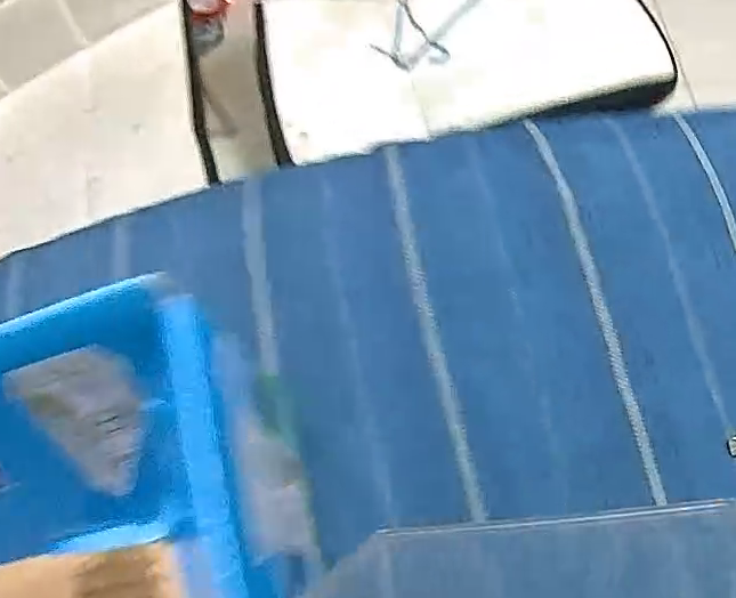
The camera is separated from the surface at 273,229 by 0.363 m.
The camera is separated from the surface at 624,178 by 0.338 m.
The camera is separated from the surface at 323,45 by 0.819 m.
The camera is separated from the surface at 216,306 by 0.354 m.
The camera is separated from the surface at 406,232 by 0.347 m.
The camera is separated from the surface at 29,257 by 0.395 m.
